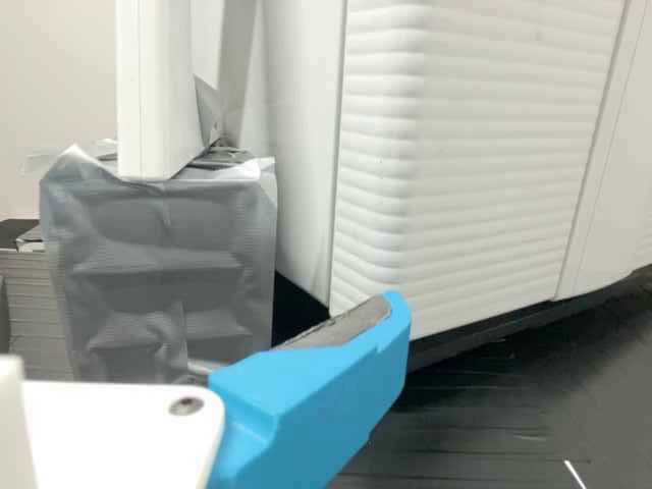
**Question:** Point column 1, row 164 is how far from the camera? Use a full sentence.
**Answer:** Looking through the camera, point column 1, row 164 is about 22.7 inches away.

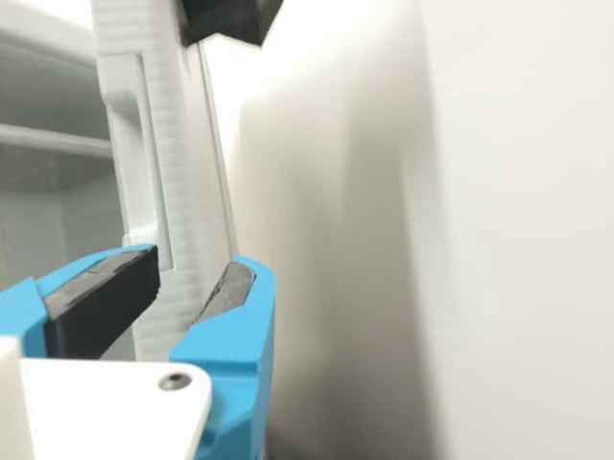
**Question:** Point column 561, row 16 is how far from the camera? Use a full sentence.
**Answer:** Looking through the camera, point column 561, row 16 is about 7.3 inches away.

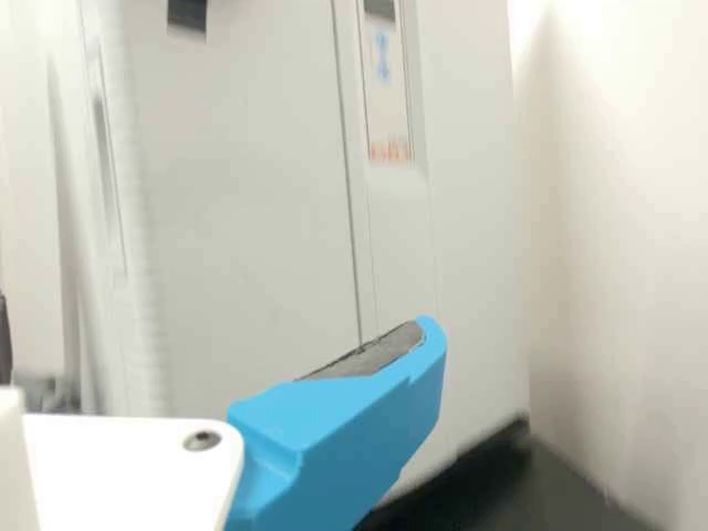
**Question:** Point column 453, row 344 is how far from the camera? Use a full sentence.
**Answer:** Looking through the camera, point column 453, row 344 is about 11.6 inches away.

